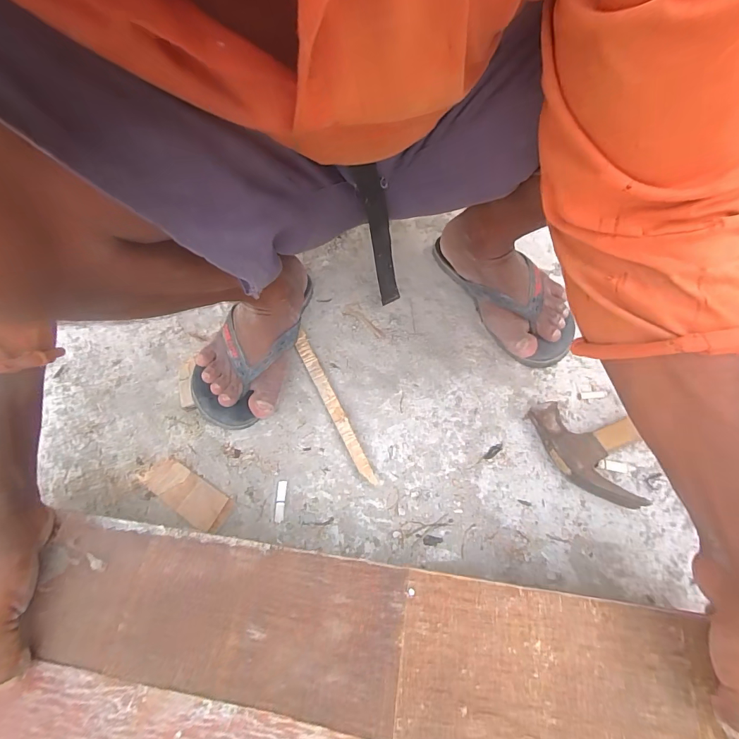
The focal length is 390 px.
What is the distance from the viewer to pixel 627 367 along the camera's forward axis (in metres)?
0.257

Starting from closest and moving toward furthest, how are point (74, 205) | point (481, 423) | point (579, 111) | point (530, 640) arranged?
point (74, 205) < point (579, 111) < point (530, 640) < point (481, 423)

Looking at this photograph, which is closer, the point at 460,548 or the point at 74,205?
the point at 74,205

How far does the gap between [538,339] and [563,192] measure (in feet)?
0.864

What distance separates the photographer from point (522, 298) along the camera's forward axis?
47.1 centimetres

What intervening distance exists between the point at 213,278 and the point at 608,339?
0.844ft

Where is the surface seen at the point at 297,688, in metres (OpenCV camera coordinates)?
(-0.048, 0.214, 0.263)

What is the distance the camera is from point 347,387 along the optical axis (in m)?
0.478

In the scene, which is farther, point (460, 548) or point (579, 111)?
point (460, 548)

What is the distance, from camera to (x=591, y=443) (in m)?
0.404

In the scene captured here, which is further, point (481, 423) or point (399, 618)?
point (481, 423)

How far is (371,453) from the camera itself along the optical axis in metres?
0.436

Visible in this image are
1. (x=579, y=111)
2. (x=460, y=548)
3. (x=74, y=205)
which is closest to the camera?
(x=74, y=205)

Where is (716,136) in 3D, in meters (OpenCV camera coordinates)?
(0.150, -0.101, 0.170)

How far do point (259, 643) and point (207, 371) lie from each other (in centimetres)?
28.4

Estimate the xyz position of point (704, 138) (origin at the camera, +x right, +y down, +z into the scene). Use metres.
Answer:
(0.146, -0.100, 0.171)

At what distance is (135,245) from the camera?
18.7 cm

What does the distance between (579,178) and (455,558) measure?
334 mm

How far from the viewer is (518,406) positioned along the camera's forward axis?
1.489 ft

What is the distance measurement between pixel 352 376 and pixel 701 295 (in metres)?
0.343

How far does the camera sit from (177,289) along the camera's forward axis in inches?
9.30

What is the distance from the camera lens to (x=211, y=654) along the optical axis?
271 mm

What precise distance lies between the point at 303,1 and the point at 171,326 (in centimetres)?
48.3
